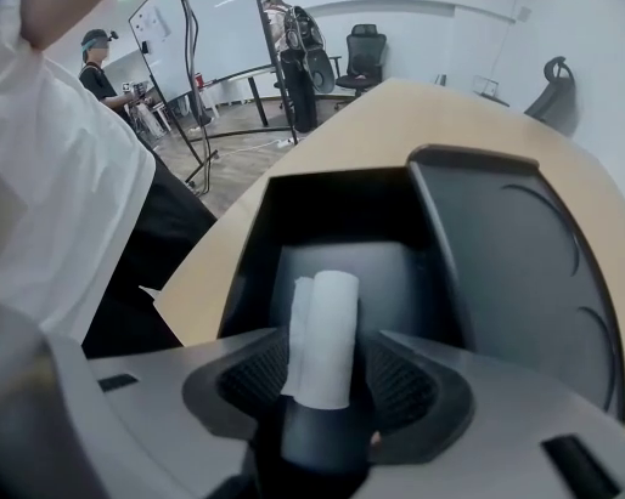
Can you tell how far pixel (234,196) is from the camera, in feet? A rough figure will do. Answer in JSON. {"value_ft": 5}
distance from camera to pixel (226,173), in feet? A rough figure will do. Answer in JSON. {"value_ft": 6}
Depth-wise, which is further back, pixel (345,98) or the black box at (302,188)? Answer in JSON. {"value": "pixel (345,98)"}
